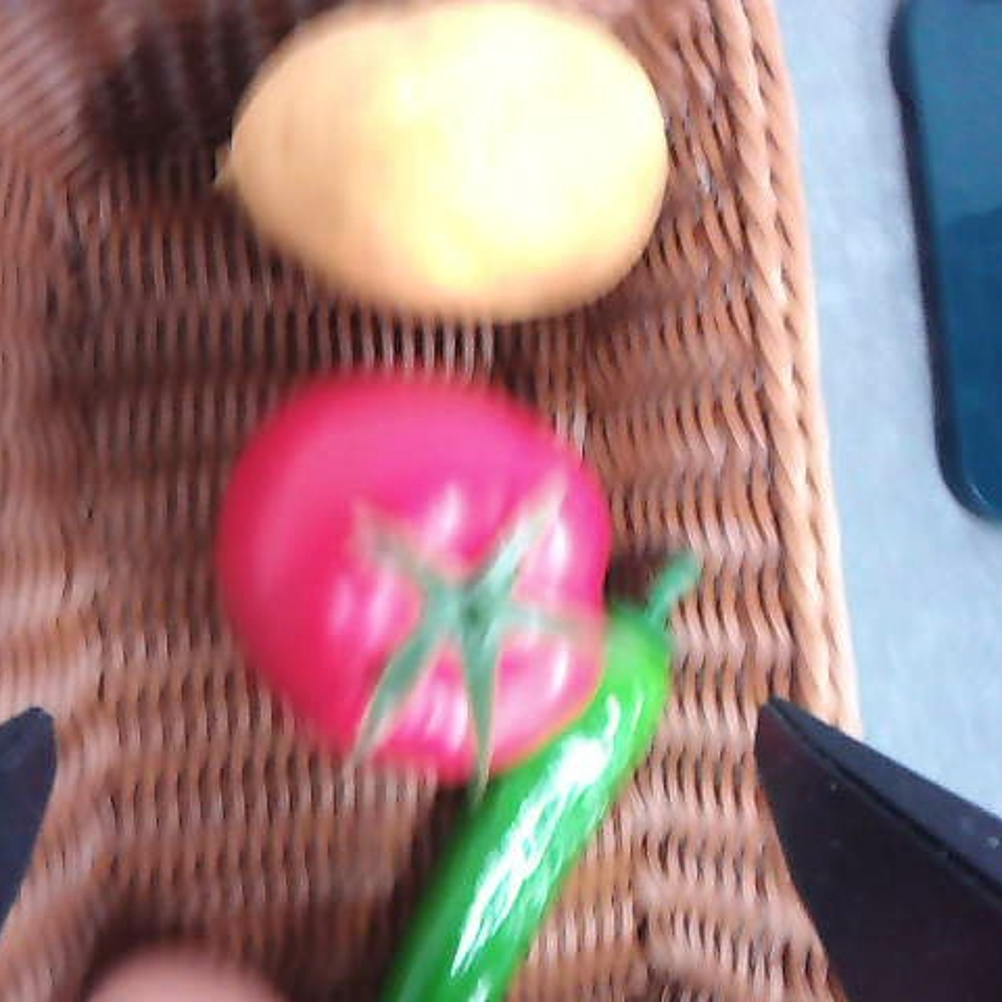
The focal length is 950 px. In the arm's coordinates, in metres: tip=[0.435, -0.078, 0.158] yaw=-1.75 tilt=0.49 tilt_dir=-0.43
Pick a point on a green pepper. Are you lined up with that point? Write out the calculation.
Green pepper: at (508, 861)
Where the gripper would land: (379, 696)
Offset right in the image ≈ 0.034 m
Offset up in the image ≈ -0.041 m
Image right, in the arm's axes = (cos(yaw), sin(yaw)) = (cos(-1.75), sin(-1.75)) = (-0.178, -0.984)
Image up, in the arm's axes = (-sin(yaw), cos(yaw)) = (0.984, -0.178)
Move = offset right × image right + offset up × image up = 0.034 × (-0.178, -0.984) + (-0.041) × (0.984, -0.178) = (-0.046, -0.026) m
Target = tip + move = (0.435, -0.078) + (-0.046, -0.026) = (0.389, -0.104) m
Length of the move = √((-0.046)² + (-0.026)²) = 0.053 m
Lined up (within 0.02 m)? 0.053 ≥ 0.02, so no
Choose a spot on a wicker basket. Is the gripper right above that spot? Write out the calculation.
Wicker basket: at (57, 335)
Where the gripper would land: (379, 696)
Offset right in the image ≈ -0.072 m
Offset up in the image ≈ 0.083 m
Image right, in the arm's axes = (cos(yaw), sin(yaw)) = (cos(-1.75), sin(-1.75)) = (-0.178, -0.984)
Image up, in the arm's axes = (-sin(yaw), cos(yaw)) = (0.984, -0.178)
Move = offset right × image right + offset up × image up = -0.072 × (-0.178, -0.984) + 0.083 × (0.984, -0.178) = (0.094, 0.056) m
Target = tip + move = (0.435, -0.078) + (0.094, 0.056) = (0.529, -0.022) m
Length of the move = √(0.094² + 0.056²) = 0.109 m
Lined up (within 0.02 m)? 0.109 ≥ 0.02, so no
